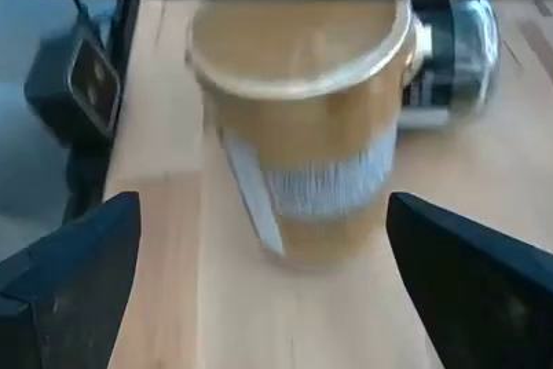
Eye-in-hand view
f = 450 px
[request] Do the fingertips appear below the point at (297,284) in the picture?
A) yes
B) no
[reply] B
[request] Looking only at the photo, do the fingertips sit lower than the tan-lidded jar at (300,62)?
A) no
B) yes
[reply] B
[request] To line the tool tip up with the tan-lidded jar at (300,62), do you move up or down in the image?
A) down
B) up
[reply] B
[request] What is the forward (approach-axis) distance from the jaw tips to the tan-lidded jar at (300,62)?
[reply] 1.3 cm
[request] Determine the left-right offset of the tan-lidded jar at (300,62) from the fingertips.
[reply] Right: 0.8 cm
